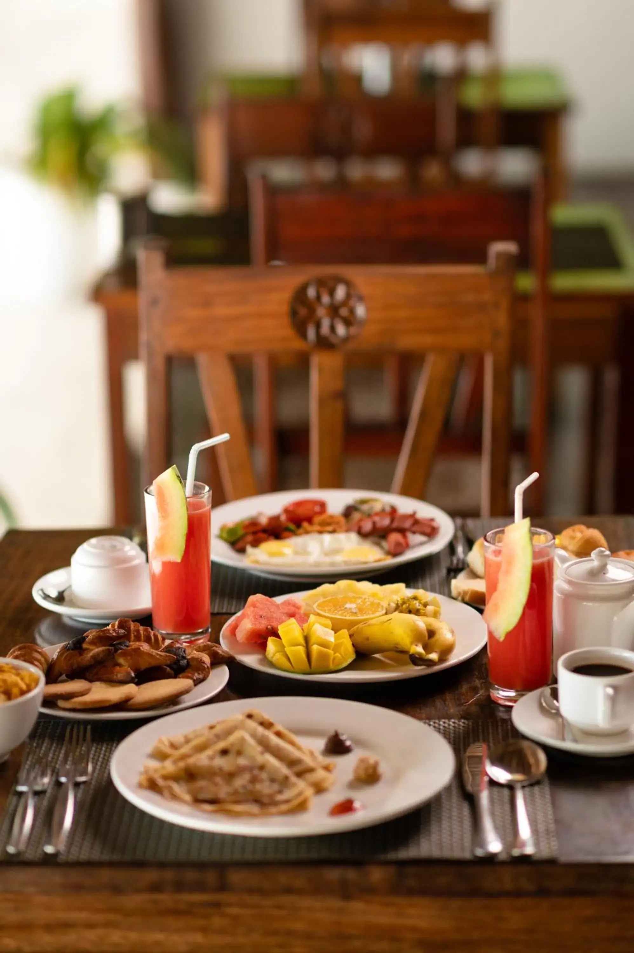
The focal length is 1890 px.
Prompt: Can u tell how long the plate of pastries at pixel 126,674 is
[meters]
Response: 0.19

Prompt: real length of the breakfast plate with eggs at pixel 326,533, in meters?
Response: 0.27

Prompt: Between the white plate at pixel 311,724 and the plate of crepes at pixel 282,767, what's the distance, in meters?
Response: 0.11

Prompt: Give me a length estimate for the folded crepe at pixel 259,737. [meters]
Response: 0.13

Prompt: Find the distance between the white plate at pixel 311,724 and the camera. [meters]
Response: 1.61

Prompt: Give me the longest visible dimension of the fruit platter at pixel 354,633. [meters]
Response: 0.24

